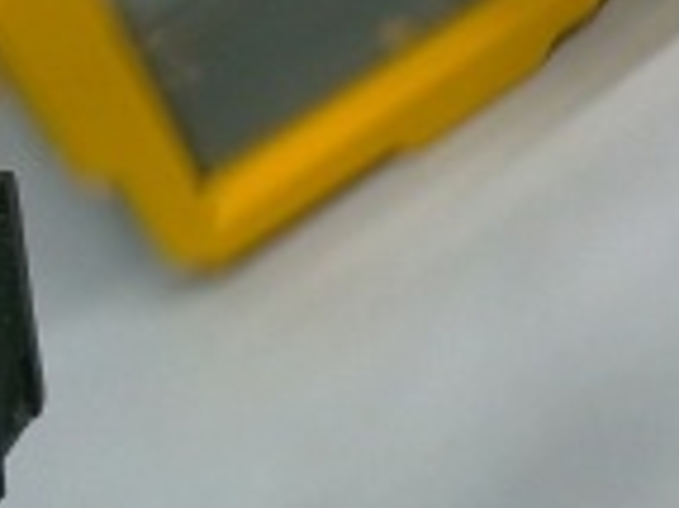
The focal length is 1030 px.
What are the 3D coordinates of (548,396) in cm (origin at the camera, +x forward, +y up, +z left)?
(24.9, -3.4, -5.1)

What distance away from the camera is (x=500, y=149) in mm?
299

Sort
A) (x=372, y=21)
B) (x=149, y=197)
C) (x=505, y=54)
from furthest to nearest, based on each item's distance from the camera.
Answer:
(x=505, y=54)
(x=372, y=21)
(x=149, y=197)

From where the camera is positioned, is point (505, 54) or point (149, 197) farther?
point (505, 54)

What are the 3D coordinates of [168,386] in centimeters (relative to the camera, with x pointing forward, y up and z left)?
(27.8, -3.4, 4.4)

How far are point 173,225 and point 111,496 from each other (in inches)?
2.67

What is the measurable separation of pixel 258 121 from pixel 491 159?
69mm

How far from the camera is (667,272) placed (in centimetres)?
26.1

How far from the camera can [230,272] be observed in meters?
0.296

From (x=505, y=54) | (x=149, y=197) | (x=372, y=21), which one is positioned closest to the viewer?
(x=149, y=197)

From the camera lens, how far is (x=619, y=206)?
277 millimetres

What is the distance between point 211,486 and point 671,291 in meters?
0.124

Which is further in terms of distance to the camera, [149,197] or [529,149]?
[529,149]

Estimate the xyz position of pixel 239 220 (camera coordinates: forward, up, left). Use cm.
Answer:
(27.9, 0.9, 2.6)

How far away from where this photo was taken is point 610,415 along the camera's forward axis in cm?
24.2

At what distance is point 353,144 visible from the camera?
288 millimetres

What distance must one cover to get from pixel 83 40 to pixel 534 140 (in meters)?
0.135

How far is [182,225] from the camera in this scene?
270mm

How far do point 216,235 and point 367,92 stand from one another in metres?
0.058

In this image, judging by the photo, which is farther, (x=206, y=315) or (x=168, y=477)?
(x=206, y=315)

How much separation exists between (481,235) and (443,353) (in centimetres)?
3.8

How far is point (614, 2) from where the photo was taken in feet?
1.067

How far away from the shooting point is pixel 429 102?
0.296 m
